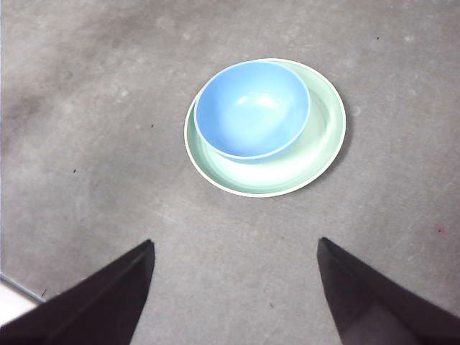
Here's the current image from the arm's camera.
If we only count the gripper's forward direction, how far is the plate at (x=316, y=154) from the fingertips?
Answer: 27.3 cm
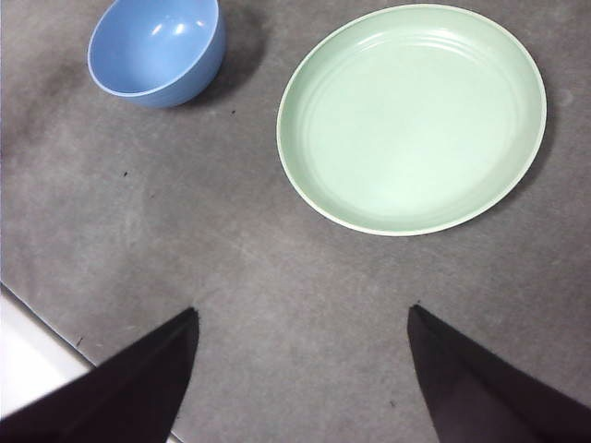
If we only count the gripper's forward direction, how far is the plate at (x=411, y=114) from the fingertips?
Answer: 24.6 cm
